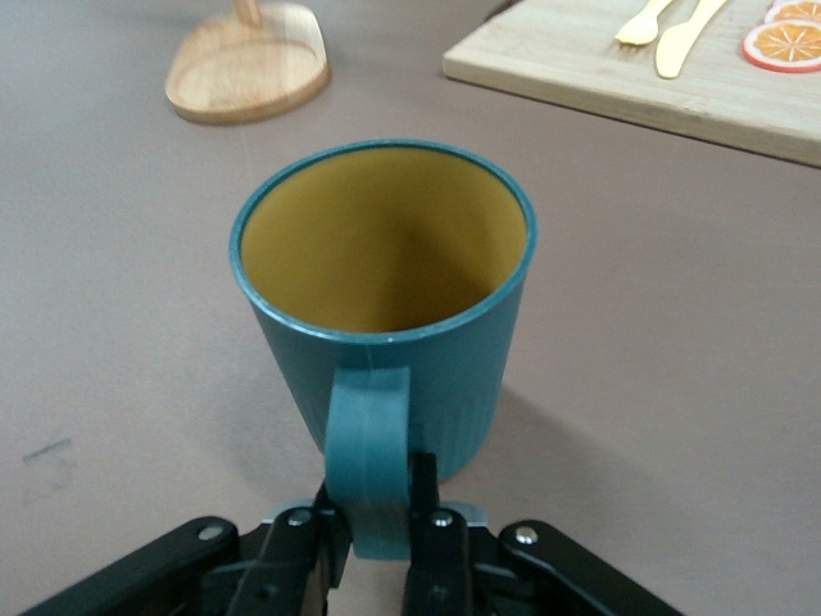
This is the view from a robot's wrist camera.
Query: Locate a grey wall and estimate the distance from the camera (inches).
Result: not in the image
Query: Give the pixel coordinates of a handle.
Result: [370, 435]
